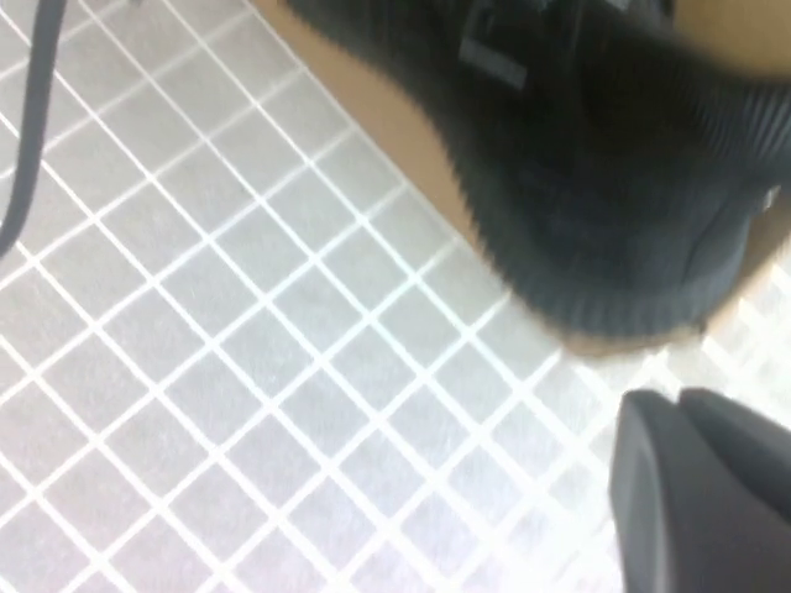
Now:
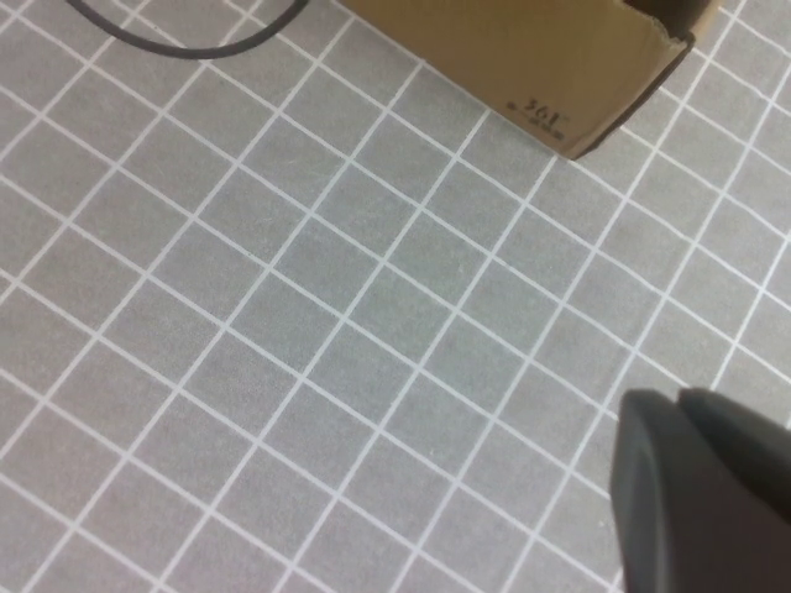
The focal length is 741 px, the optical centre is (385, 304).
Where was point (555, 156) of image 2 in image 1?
[559, 350]
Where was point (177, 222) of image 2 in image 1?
[196, 347]
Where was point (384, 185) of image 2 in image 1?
[396, 349]
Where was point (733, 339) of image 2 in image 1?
hidden
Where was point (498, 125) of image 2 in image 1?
[515, 312]
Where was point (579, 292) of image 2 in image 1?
[551, 490]
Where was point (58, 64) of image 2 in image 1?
[122, 171]
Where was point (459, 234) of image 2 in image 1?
[454, 410]
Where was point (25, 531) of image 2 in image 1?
out of view
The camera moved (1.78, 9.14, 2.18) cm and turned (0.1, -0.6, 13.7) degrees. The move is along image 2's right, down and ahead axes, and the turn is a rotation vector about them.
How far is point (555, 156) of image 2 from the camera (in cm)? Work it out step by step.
Match in image 1: (559, 350)
Lens distortion: small
Corrected for the turn = (559, 350) rotated by (-0.1, 0.6, -13.7) degrees = (573, 308)
Disparity in y = 308 − 156 = 152 px
Pixels from centre = 308 − 304 = 4 px
Depth = (focal length × move down − pixels from centre × move ahead) / disparity = (741 × 9.14 − 4 × 2.18) / 152 = (6772.74 − 8.72) / 152 = 6764.02 / 152 = 44.5 cm
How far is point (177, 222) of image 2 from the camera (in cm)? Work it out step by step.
Match in image 1: (196, 347)
Lens distortion: small
Corrected for the turn = (196, 347) rotated by (-0.1, 0.6, -13.7) degrees = (220, 391)
Disparity in y = 391 − 222 = 169 px
Pixels from centre = 391 − 304 = 87 px
Depth = (focal length × move down − pixels from centre × move ahead) / disparity = (741 × 9.14 − 87 × 2.18) / 169 = (6772.74 − 189.66) / 169 = 6583.08 / 169 = 39.0 cm
